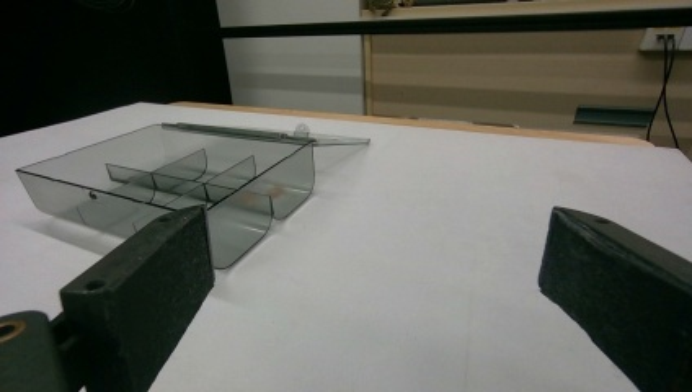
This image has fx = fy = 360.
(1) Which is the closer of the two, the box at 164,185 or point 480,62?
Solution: The box at 164,185.
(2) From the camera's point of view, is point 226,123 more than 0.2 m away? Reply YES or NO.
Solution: YES.
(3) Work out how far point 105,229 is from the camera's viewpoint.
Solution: Approximately 0.245 m.
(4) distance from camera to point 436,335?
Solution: Approximately 0.163 m.
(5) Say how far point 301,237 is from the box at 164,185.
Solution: Approximately 0.136 m.
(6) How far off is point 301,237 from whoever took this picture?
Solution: Approximately 0.239 m.
